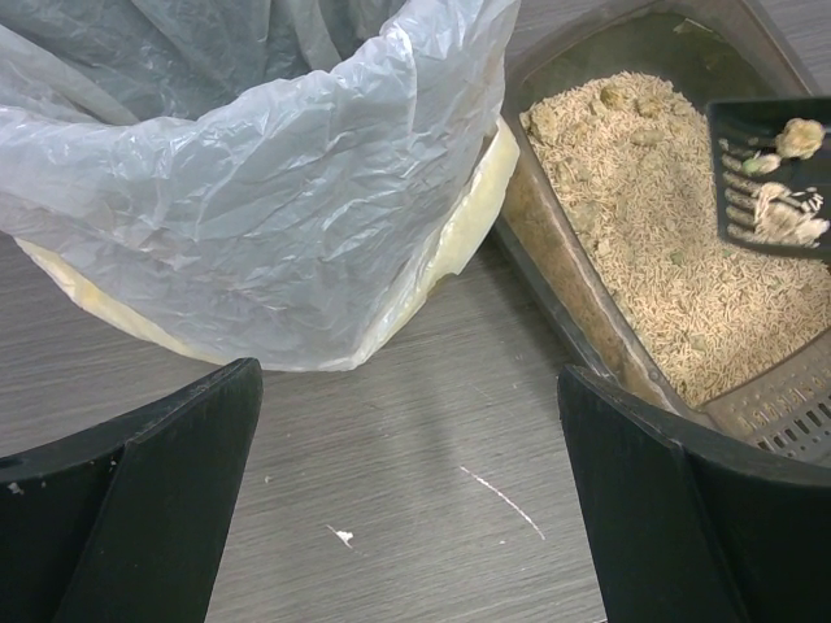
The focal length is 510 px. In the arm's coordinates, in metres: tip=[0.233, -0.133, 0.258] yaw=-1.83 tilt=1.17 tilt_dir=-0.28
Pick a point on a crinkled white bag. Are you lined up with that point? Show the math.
Crinkled white bag: pixel (261, 207)
Spot straight below the gripper: (392, 428)
Offset right in the picture ≈ -0.043 m
Offset up in the picture ≈ 0.045 m
Picture right, in the arm's axes = (cos(yaw), sin(yaw)) = (cos(-1.83), sin(-1.83)) = (-0.256, -0.967)
Picture up, in the arm's axes = (-sin(yaw), cos(yaw)) = (0.967, -0.256)
Move = offset right × picture right + offset up × picture up = -0.043 × (-0.256, -0.967) + 0.045 × (0.967, -0.256) = (0.055, 0.030) m
Target = tip + move = (0.233, -0.133) + (0.055, 0.030) = (0.288, -0.103) m
Length of the move = √(0.055² + 0.030²) = 0.063 m
Lined up (within 0.02 m)? 0.063 ≥ 0.02, so no
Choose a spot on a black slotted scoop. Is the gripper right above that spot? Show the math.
Black slotted scoop: pixel (769, 143)
Spot straight below the gripper: (392, 428)
Offset right in the picture ≈ 0.217 m
Offset up in the picture ≈ 0.156 m
Picture right, in the arm's axes = (cos(yaw), sin(yaw)) = (cos(-1.83), sin(-1.83)) = (-0.256, -0.967)
Picture up, in the arm's axes = (-sin(yaw), cos(yaw)) = (0.967, -0.256)
Move = offset right × picture right + offset up × picture up = 0.217 × (-0.256, -0.967) + 0.156 × (0.967, -0.256) = (0.095, -0.250) m
Target = tip + move = (0.233, -0.133) + (0.095, -0.250) = (0.328, -0.383) m
Length of the move = √(0.095² + (-0.250)²) = 0.267 m
Lined up (within 0.02 m)? 0.267 ≥ 0.02, so no
